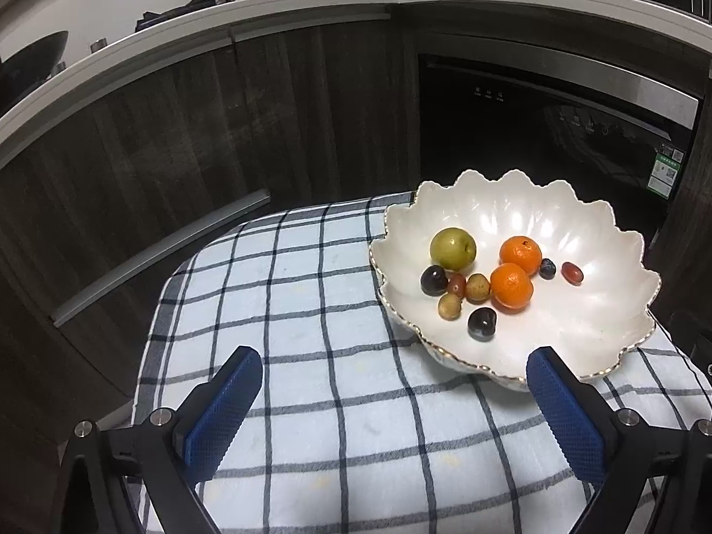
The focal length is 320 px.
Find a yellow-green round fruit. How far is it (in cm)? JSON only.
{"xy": [452, 247], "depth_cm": 32.2}
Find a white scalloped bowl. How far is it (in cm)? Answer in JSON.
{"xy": [601, 318], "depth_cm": 27.3}
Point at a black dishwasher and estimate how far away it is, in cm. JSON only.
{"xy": [493, 121], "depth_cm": 59.8}
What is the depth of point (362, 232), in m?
0.419
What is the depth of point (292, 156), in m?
0.640
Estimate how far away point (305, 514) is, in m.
0.176
